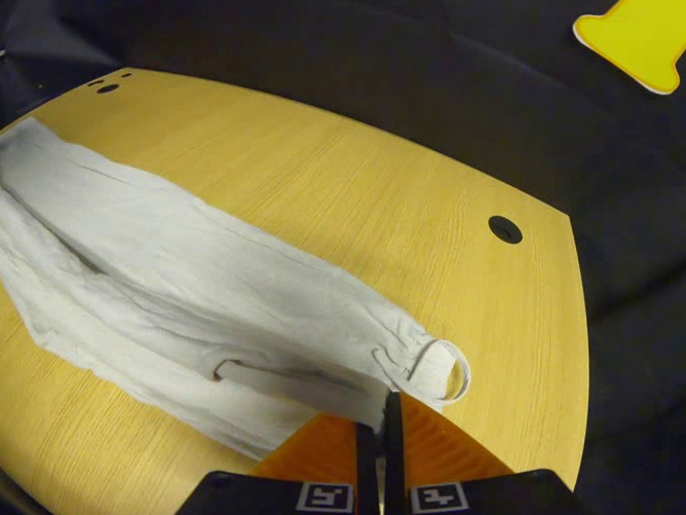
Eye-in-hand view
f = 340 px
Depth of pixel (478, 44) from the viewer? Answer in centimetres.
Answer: Approximately 30.6cm.
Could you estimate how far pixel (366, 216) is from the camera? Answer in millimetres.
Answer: The depth is 373mm.
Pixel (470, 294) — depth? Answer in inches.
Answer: It's 12.2in away.
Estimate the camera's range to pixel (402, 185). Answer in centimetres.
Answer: 42.6cm from the camera.
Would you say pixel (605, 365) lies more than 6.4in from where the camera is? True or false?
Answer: True
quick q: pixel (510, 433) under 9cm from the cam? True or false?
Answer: False
